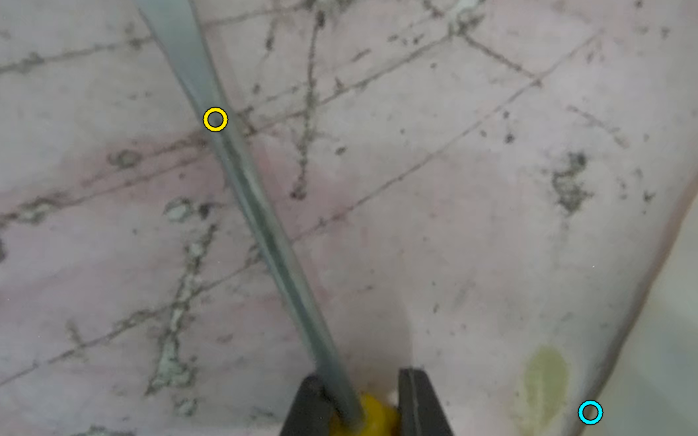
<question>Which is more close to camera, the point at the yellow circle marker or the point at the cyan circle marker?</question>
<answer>point at the yellow circle marker</answer>
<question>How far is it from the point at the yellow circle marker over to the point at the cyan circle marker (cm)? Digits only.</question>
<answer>11.8</answer>
